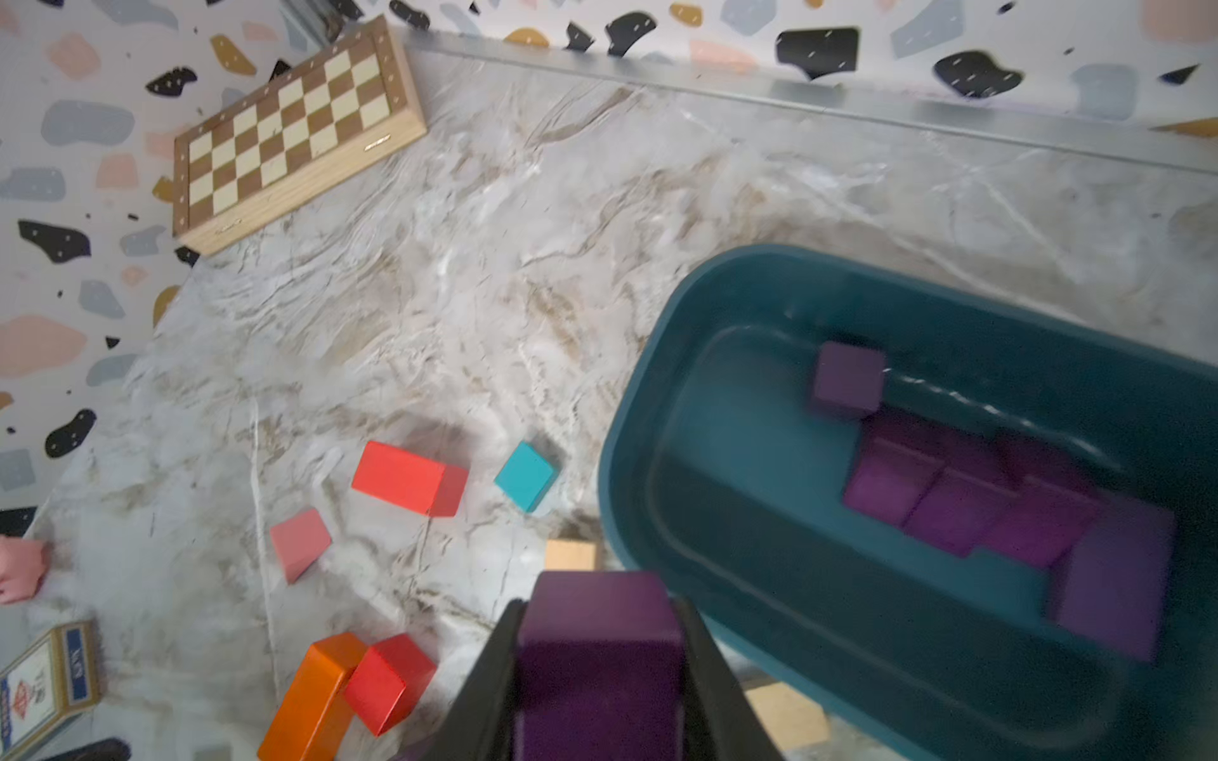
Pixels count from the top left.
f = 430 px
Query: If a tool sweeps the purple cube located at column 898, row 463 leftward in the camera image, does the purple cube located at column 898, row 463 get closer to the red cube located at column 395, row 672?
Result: yes
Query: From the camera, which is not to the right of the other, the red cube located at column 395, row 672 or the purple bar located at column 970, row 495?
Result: the red cube
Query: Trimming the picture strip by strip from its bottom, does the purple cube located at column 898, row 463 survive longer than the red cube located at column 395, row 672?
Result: yes
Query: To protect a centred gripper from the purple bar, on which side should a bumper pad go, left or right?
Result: right
